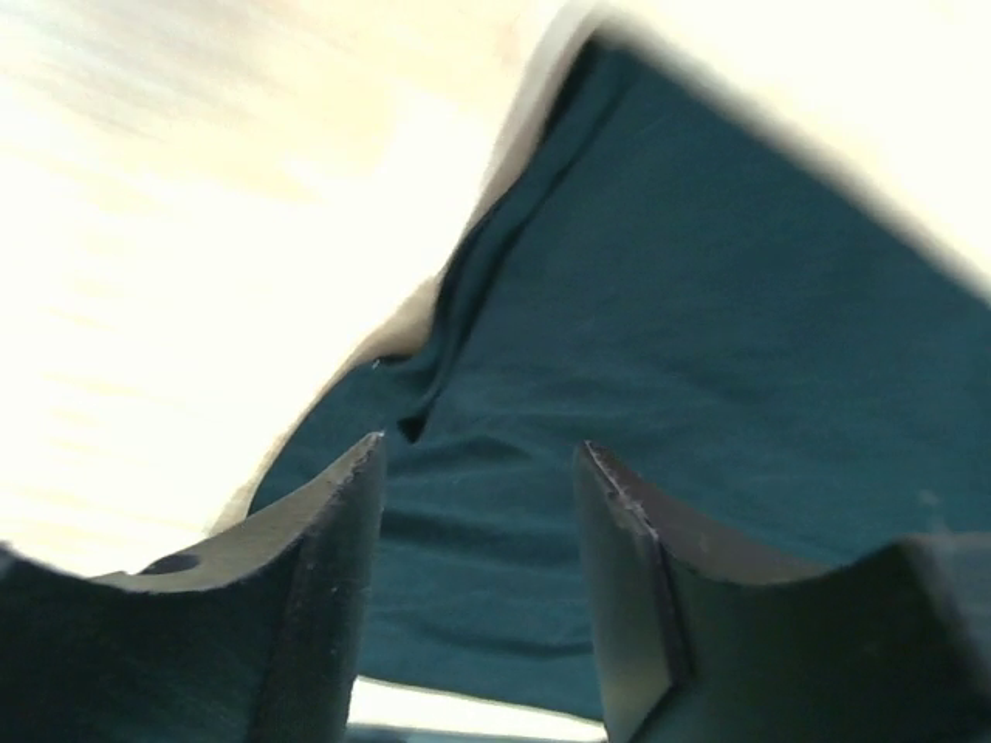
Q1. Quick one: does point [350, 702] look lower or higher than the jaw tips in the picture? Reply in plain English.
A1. Point [350, 702] is lower in the picture.

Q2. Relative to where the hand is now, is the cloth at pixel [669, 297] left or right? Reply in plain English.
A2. Confirmed: right.

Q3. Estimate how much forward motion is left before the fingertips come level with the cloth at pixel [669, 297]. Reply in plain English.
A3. Looks like 7.9 centimeters.

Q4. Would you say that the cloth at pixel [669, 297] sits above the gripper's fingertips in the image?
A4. Yes.

